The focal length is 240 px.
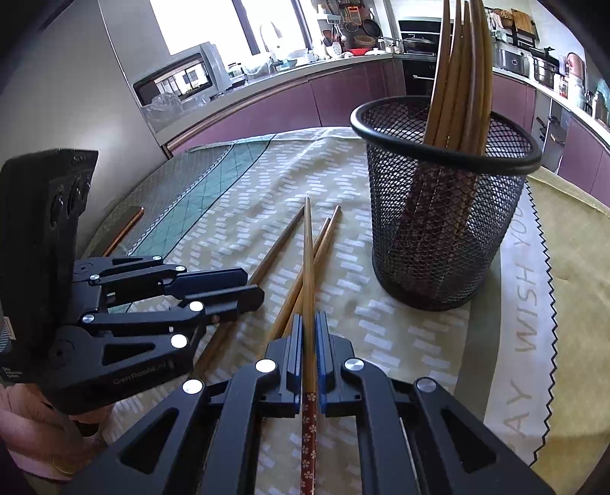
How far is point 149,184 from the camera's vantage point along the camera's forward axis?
37.6 cm

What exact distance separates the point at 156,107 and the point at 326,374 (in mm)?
712

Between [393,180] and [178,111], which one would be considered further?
[178,111]

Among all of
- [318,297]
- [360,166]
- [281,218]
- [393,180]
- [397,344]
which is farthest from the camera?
[360,166]

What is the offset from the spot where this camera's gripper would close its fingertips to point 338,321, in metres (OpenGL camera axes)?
(0.018, 0.002, -0.005)

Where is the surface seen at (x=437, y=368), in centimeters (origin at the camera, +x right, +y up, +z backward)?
(6.9, -5.5, -10.0)

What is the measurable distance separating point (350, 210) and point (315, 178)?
69 millimetres

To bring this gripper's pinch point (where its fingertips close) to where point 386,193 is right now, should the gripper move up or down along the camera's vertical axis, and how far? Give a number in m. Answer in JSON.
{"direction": "up", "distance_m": 0.066}

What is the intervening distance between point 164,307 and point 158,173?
369 mm

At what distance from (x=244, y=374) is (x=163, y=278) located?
3.90 inches

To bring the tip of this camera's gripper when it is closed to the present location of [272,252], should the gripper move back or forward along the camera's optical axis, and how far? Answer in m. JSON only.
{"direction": "forward", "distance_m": 0.050}

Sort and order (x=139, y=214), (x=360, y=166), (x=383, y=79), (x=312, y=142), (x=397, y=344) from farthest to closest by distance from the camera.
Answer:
(x=383, y=79), (x=139, y=214), (x=312, y=142), (x=360, y=166), (x=397, y=344)

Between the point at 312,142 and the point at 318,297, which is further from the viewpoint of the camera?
the point at 312,142

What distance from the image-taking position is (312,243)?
167mm

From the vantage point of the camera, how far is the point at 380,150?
78mm

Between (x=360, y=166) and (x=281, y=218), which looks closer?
(x=281, y=218)

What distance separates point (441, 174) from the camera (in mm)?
63

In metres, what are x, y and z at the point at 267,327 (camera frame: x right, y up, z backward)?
(-0.025, -0.040, -0.143)

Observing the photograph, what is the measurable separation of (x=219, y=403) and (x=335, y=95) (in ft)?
4.476

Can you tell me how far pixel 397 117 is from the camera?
0.105m

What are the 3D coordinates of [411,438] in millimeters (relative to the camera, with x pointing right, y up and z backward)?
(35, -59, -56)

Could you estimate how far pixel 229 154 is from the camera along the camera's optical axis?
345 mm

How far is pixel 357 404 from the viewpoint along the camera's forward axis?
0.066 m

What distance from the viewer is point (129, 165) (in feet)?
1.239

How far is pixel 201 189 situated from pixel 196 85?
67.3 cm

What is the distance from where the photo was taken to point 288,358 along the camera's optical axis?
0.281 ft

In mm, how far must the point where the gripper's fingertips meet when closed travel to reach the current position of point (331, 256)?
58
